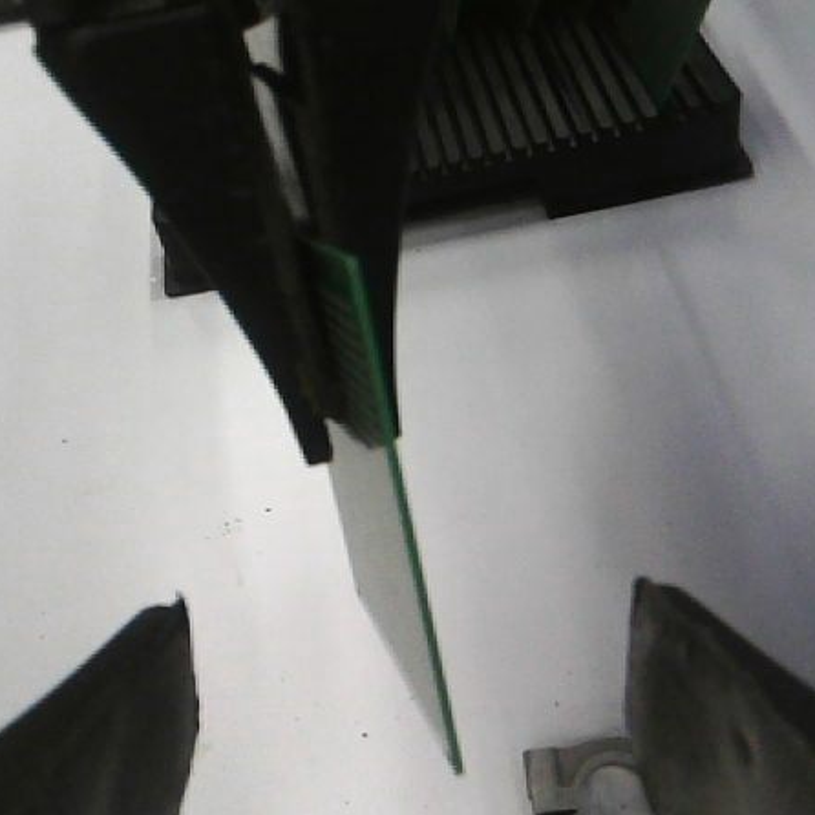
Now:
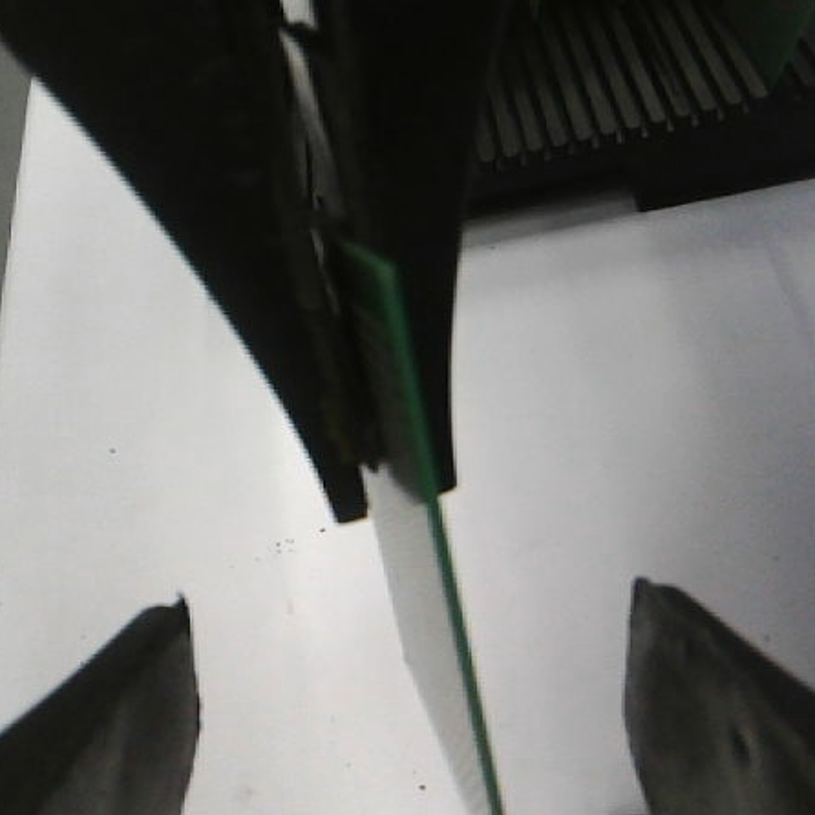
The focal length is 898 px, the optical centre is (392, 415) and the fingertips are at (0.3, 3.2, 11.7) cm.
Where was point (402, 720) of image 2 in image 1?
[346, 677]
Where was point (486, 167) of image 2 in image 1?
[413, 177]
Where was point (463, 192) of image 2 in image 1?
[401, 199]
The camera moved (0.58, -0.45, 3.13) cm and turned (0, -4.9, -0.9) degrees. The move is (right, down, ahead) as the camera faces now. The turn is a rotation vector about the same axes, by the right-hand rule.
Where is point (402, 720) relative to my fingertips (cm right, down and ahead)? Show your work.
Same point in image 1: (346, 677)
Lens distortion: small
With the camera's turn undone = (346, 677) rotated by (0, 4.9, 0.9) degrees = (419, 677)
Parallax in y = 677 - 720 = -43 px
Pixels from centre = 677 - 415 = 262 px
Depth = (focal length * move down - pixels from centre * move ahead) / parallax = (898 * (-0.45) - 262 * 3.13) / (-43) = (-404.1 - 820.06) / (-43) = -1224.16 / (-43) = 28.5 cm
Right of the camera = (x - centre x) * depth / focal length = (402 - 392) * 28.5 / 898 = 0.3 cm
Down from the camera = (y - centre y) * depth / focal length = (720 - 415) * 28.5 / 898 = 9.7 cm
From the fingertips = (right, down, depth) - fingertips = (0.3, 9.7, 28.5) - (0.3, 3.2, 11.7) = (0.0, 6.5, 16.8) cm
Would the fingertips close on that exact spot? no
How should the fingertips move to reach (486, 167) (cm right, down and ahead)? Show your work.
Same point in image 1: (413, 177)
Lens distortion: small
With the camera's turn undone = (413, 177) rotated by (0, 4.9, 0.9) degrees = (494, 177)
Parallax in y = 177 - 167 = 10 px
Pixels from centre = 177 - 415 = -238 px
Depth = (focal length * move down - pixels from centre * move ahead) / parallax = (898 * (-0.45) - (-238) * 3.13) / 10 = (-404.1 - (-744.94)) / 10 = 340.84 / 10 = 34.1 cm
Right of the camera = (x - centre x) * depth / focal length = (486 - 392) * 34.1 / 898 = 3.6 cm
Down from the camera = (y - centre y) * depth / focal length = (167 - 415) * 34.1 / 898 = -9.4 cm
From the fingertips = (right, down, depth) - fingertips = (3.6, -9.4, 34.1) - (0.3, 3.2, 11.7) = (3.3, -12.6, 22.4) cm
Would the fingertips close on that exact spot? no
